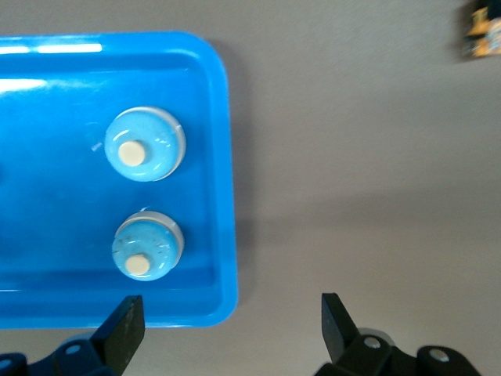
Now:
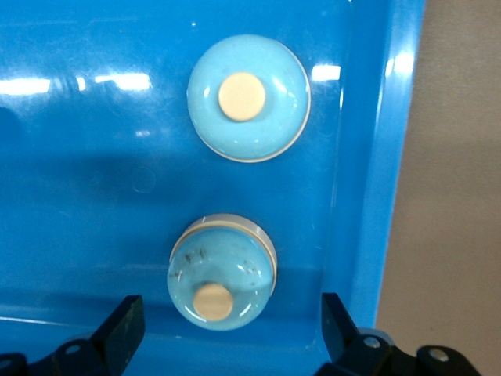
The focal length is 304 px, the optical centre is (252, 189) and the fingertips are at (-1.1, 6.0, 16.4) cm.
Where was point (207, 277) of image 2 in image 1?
[133, 252]
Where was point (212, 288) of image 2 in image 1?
[136, 257]
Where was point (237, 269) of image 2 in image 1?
[149, 245]
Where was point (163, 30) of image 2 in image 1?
[87, 102]
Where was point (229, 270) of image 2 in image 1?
[145, 246]
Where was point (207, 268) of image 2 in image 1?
[132, 246]
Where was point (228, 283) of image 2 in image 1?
[145, 253]
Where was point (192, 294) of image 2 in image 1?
[126, 261]
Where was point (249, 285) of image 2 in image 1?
[158, 253]
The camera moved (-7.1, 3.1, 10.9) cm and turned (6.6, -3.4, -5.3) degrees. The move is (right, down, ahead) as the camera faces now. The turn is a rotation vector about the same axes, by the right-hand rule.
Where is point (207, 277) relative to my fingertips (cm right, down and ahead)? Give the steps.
Match in image 1: (133, 252)
Lens distortion: small
Corrected for the turn = (133, 252) rotated by (-6.6, 3.4, 5.3) degrees = (143, 277)
Parallax in x = 143 − 207 = -64 px
Pixels from centre = 143 − 252 = -109 px
Depth = (focal length × move right − pixels from centre × move ahead) ÷ parallax = (304 × (-7.1) − (-109) × 10.9) ÷ (-64) = (-2158.4 − (-1188.1)) ÷ (-64) = -970.3 ÷ (-64) = 15.2 cm
Right of the camera = (x − centre x) × depth ÷ focal length = (207 − 252) × 15.2 ÷ 304 = -2.2 cm
Down from the camera = (y − centre y) × depth ÷ focal length = (277 − 189) × 15.2 ÷ 304 = 4.4 cm
From the fingertips = (right, down, depth) − fingertips = (-2.2, 4.4, 15.2) − (-1.1, 6.0, 16.4) = (-1.1, -1.6, -1.2) cm
Would the fingertips close on that exact spot? maybe
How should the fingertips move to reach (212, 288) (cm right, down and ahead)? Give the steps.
Match in image 1: (136, 257)
Lens distortion: small
Corrected for the turn = (136, 257) rotated by (-6.6, 3.4, 5.3) degrees = (146, 283)
Parallax in x = 146 − 212 = -66 px
Pixels from centre = 146 − 252 = -106 px
Depth = (focal length × move right − pixels from centre × move ahead) ÷ parallax = (304 × (-7.1) − (-106) × 10.9) ÷ (-66) = (-2158.4 − (-1155.4)) ÷ (-66) = -1003 ÷ (-66) = 15.2 cm
Right of the camera = (x − centre x) × depth ÷ focal length = (212 − 252) × 15.2 ÷ 304 = -2.0 cm
Down from the camera = (y − centre y) × depth ÷ focal length = (288 − 189) × 15.2 ÷ 304 = 5.0 cm
From the fingertips = (right, down, depth) − fingertips = (-2.0, 5.0, 15.2) − (-1.1, 6.0, 16.4) = (-0.9, -1.0, -1.2) cm
Would the fingertips close on that exact spot? maybe
